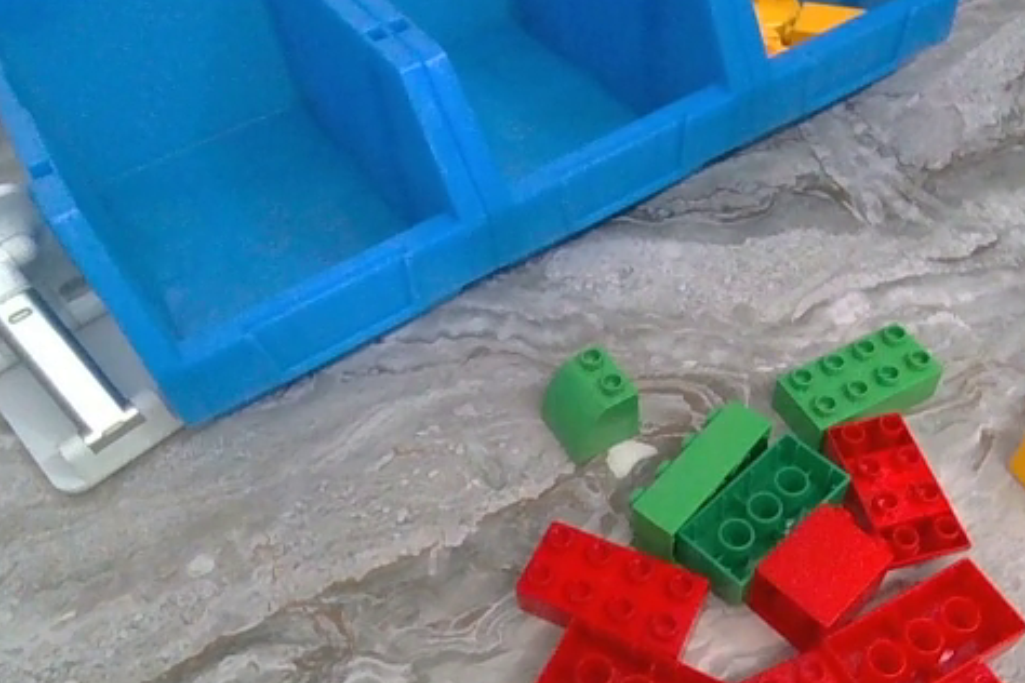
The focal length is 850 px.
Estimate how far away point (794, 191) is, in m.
0.453
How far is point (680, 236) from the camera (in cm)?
43.8
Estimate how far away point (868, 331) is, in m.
0.394
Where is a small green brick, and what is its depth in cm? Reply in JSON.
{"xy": [593, 396], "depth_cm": 34.4}
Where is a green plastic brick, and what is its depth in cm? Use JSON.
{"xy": [790, 480], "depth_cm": 33.1}
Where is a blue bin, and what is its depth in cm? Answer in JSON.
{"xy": [290, 130], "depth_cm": 50.3}
